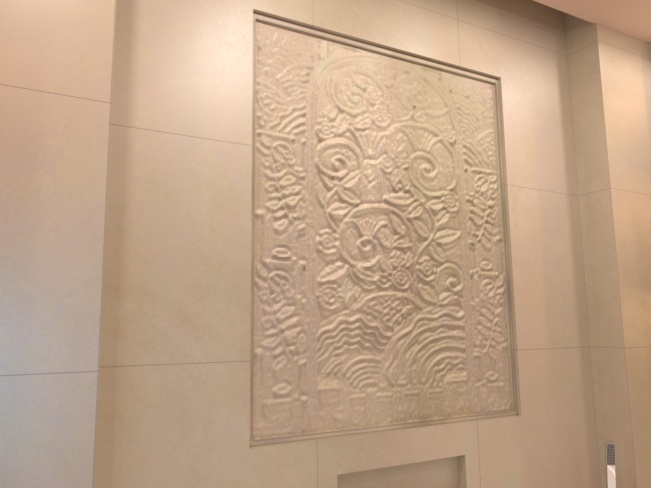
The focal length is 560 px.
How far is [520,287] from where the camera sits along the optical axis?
2.18 meters

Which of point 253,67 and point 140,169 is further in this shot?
point 253,67

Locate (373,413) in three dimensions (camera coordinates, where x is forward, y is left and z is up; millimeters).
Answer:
(1816, -155, -546)

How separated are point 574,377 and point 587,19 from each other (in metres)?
1.49

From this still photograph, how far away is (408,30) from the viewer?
2076 millimetres

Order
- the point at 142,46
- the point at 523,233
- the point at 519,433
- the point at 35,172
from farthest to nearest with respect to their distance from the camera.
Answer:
the point at 523,233
the point at 519,433
the point at 142,46
the point at 35,172

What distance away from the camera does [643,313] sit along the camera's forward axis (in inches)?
90.0

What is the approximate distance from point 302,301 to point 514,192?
40.5 inches

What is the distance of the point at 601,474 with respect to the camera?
225 cm

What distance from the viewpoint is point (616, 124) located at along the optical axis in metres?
2.37

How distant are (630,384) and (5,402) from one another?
6.95 ft

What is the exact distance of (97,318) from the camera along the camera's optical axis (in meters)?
1.29

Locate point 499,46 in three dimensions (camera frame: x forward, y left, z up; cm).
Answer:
(231, -71, 81)

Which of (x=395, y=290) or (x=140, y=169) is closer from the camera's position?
(x=140, y=169)

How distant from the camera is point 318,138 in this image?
1.86 meters

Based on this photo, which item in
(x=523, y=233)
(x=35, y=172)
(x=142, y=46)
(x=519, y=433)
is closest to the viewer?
(x=35, y=172)

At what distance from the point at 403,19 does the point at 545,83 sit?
2.47 ft

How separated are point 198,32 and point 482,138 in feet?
3.80

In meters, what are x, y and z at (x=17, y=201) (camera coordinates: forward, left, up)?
(1.25, 0.68, 0.09)

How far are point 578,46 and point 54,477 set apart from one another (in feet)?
8.23

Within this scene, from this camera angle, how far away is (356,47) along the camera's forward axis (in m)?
1.98

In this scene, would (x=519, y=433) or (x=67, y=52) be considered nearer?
(x=67, y=52)

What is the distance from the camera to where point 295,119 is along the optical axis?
1824mm
